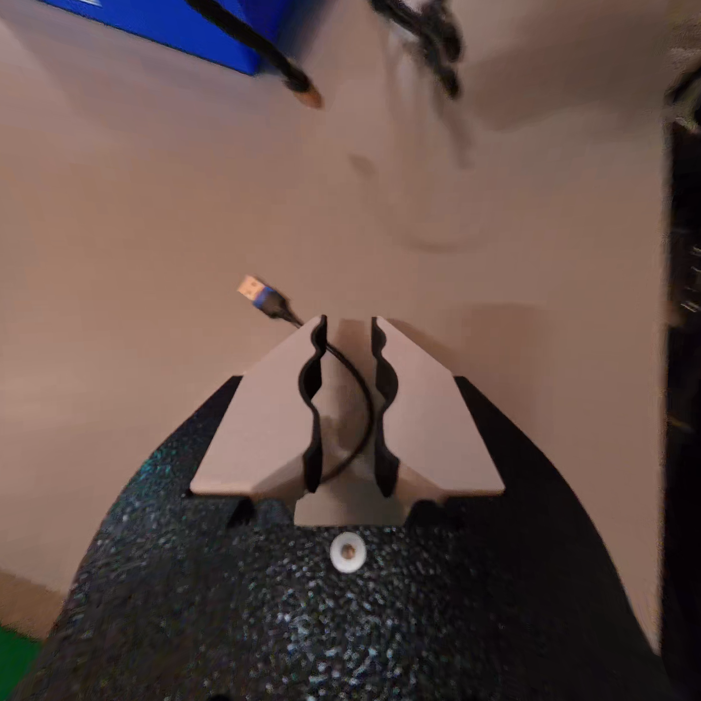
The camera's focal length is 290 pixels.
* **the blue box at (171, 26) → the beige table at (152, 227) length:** 4.9 inches.
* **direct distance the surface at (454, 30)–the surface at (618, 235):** 5.4 inches.
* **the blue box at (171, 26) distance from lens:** 7.3 inches.
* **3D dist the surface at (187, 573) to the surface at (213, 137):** 9.5 inches.
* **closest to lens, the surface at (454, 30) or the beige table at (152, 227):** The surface at (454, 30).
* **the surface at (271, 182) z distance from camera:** 7.5 inches.
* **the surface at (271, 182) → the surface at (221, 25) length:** 4.0 inches.
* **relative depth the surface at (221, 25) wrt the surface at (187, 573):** 1.6 inches.
